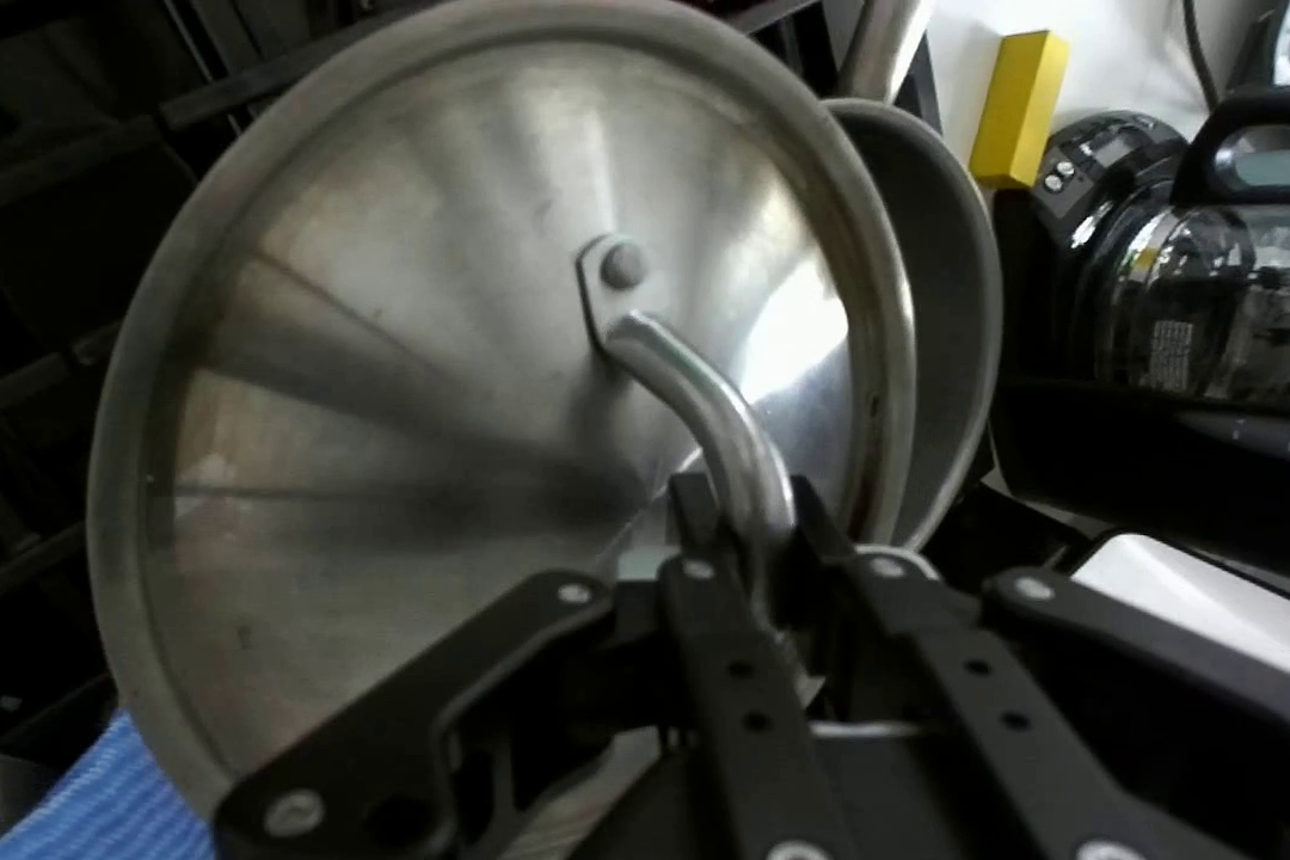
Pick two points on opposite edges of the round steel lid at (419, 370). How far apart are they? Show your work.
Actual span ≈ 16.5 cm
Endpoints: (90, 504), (874, 187)
Span in the image = √((874 − 90)² + (504 − 187)²) = 846 px
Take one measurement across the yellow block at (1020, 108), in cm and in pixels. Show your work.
Actual span ≈ 3.7 cm
Endpoints: (986, 100), (1052, 117)
Span in the image = √((1052 − 986)² + (117 − 100)²) = 68 px
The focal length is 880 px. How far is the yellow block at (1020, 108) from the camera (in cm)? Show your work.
Distance from the camera = focal length × actual span / span in the image = 880 × 3.7 / 68 = 47.9 cm
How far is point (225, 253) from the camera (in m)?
0.14
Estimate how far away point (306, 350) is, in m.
0.15
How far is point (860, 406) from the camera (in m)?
0.21
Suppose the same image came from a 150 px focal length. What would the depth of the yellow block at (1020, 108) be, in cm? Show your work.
Distance from the camera = focal length × actual span / span in the image = 150 × 3.7 / 68 = 8.2 cm
